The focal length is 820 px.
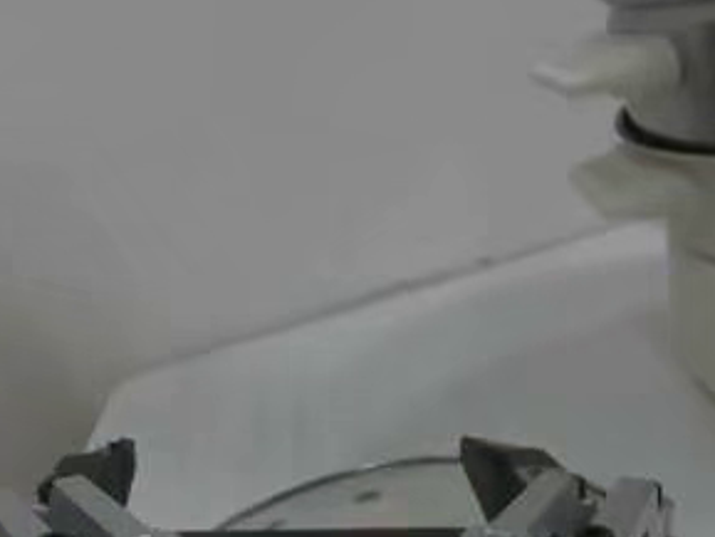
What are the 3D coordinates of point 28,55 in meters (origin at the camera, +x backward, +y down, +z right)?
(-0.669, -0.183, -0.284)

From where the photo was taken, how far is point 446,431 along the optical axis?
498mm

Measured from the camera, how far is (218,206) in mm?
715

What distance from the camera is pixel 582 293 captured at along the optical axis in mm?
622

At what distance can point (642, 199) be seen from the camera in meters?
0.40

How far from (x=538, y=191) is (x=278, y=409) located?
0.995 ft

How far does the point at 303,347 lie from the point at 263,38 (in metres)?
0.26

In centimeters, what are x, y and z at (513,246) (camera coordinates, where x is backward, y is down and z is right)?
(-73.7, -2.0, 13.4)

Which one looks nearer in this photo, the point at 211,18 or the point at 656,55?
the point at 656,55

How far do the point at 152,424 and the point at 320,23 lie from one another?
352 millimetres

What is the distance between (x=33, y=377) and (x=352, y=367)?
0.34m

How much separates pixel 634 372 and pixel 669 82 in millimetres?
194

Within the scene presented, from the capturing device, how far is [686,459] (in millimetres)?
414

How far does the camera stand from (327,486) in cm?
47.3

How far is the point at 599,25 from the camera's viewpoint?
68.3 centimetres

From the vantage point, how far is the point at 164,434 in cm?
59.7

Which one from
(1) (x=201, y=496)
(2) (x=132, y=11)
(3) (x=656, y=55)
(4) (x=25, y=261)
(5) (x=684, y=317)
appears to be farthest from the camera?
(4) (x=25, y=261)

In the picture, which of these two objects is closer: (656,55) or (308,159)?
(656,55)

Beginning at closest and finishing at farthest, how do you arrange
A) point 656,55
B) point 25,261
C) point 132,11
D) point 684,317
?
1. point 656,55
2. point 684,317
3. point 132,11
4. point 25,261

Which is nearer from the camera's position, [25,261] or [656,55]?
[656,55]

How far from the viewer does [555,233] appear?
28.91 inches

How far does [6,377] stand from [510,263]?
0.48 m

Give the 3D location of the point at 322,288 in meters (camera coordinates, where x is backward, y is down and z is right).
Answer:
(-0.742, 0.018, -0.034)
